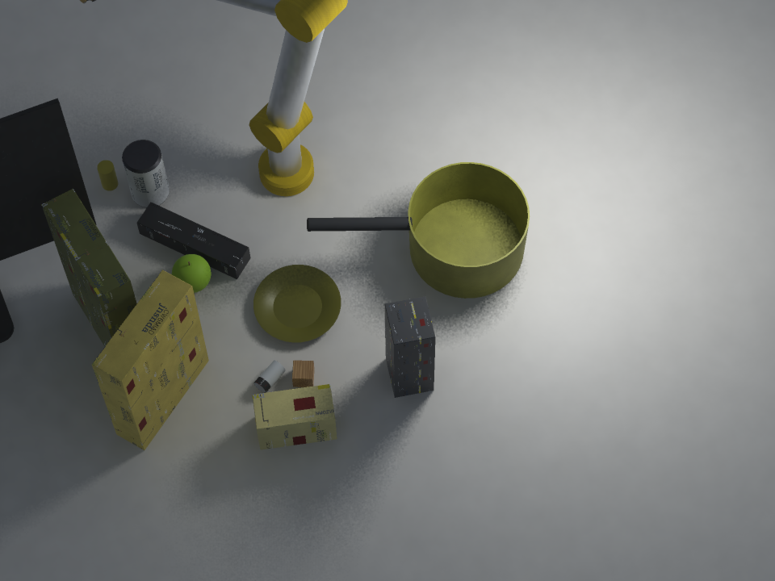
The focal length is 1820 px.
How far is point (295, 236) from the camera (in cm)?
310.2
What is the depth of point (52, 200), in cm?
279.3
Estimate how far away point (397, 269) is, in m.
3.07
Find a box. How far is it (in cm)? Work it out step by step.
Location: (90, 265)
Edge pixels: (49, 200), (122, 322)
Size in pixels = sqrt((122 - 49)^2 + (322 - 200)^2) = 142 px
True size ≈ 21.8 cm
Distance = focal length * true size / size in pixels = 1820 * 21.8 / 142 = 279.4 cm
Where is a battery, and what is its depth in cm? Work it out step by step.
Location: (270, 376)
Edge pixels: (258, 389), (280, 364)
Size in pixels = sqrt((280 - 258)^2 + (389 - 364)^2) = 33 px
True size ≈ 5.4 cm
Distance = focal length * true size / size in pixels = 1820 * 5.4 / 33 = 297.8 cm
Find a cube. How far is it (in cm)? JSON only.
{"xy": [303, 374], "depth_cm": 294.4}
